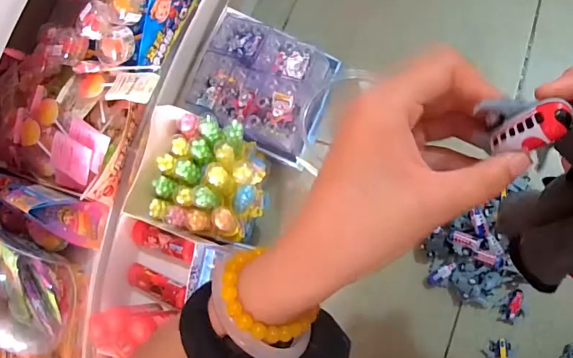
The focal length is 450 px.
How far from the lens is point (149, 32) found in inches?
20.12

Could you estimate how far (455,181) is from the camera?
0.583 ft

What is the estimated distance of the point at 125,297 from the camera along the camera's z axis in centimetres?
57.0

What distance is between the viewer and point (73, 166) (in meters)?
0.50

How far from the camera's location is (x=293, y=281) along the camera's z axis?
20.1 cm

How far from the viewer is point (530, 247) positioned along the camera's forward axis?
24.0 cm

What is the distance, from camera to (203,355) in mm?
225
